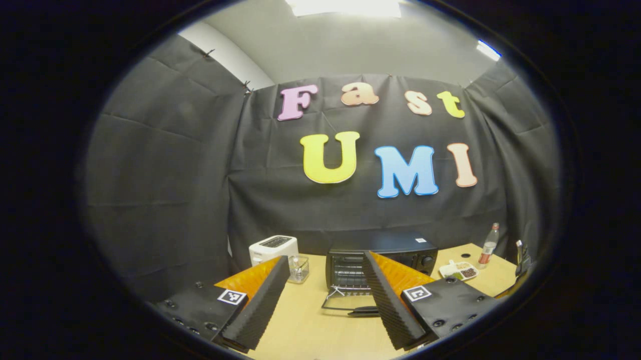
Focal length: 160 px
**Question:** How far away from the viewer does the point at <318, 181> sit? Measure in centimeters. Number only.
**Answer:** 89

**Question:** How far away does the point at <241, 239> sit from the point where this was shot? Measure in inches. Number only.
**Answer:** 37

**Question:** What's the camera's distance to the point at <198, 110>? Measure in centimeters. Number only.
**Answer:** 67

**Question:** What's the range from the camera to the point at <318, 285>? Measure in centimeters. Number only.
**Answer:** 52

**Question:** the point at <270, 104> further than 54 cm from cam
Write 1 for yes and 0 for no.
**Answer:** 1

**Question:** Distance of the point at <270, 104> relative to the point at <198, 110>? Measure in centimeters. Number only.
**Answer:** 58

